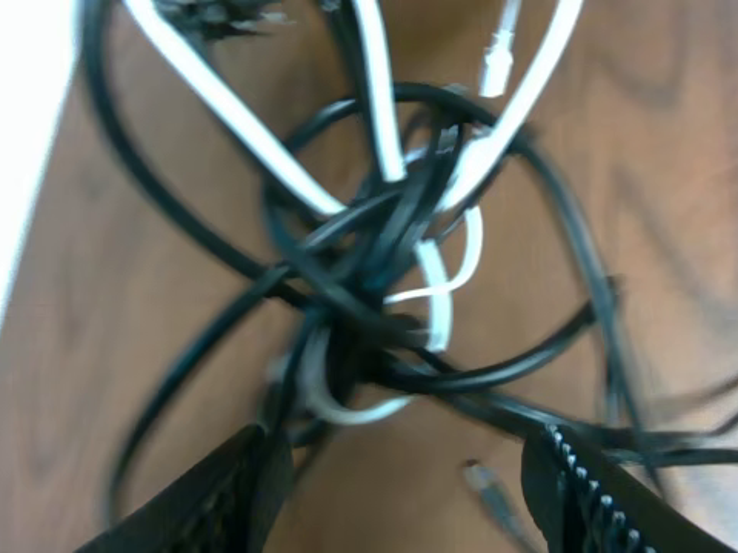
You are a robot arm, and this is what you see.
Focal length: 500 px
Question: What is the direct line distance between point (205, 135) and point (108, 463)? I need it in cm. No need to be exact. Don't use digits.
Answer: Twenty-seven centimetres

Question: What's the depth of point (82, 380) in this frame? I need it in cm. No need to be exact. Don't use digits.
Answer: Forty-one centimetres

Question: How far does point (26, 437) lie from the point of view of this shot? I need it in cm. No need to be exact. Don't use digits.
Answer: Forty-two centimetres

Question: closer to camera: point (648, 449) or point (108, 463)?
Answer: Point (648, 449)

